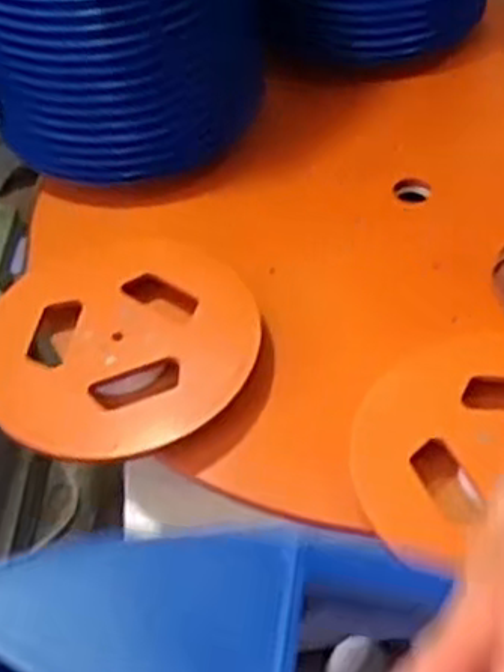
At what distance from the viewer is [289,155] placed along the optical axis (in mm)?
1268

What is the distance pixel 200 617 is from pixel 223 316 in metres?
0.621

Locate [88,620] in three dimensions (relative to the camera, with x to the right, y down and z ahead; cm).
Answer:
(-6.3, 11.0, 39.4)

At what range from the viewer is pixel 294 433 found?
36.34 inches

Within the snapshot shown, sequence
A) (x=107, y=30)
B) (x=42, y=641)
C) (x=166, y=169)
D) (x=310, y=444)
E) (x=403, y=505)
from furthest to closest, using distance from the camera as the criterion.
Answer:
(x=166, y=169) → (x=107, y=30) → (x=310, y=444) → (x=403, y=505) → (x=42, y=641)

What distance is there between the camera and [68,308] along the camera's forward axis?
1.019 m

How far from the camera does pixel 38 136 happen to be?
1.137 m

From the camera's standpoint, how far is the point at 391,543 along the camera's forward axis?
2.702 feet

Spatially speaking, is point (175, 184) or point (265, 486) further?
point (175, 184)

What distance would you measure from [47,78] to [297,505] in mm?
537

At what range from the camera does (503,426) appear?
88.3 centimetres

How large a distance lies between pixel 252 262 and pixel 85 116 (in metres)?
0.252

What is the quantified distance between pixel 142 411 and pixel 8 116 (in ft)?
1.341

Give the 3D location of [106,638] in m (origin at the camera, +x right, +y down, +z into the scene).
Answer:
(-0.055, 0.114, 0.384)

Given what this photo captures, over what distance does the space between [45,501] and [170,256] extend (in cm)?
54.6

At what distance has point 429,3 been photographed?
1.253 meters

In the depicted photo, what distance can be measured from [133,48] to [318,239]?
28.2 cm

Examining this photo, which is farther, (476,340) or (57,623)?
(476,340)

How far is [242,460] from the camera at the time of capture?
2.977 feet

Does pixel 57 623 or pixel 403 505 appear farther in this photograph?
pixel 403 505

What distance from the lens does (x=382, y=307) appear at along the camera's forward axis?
3.349ft

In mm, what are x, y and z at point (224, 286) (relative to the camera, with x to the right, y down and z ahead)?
(-28, -52, 1040)

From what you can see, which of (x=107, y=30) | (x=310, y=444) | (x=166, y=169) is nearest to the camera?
(x=310, y=444)
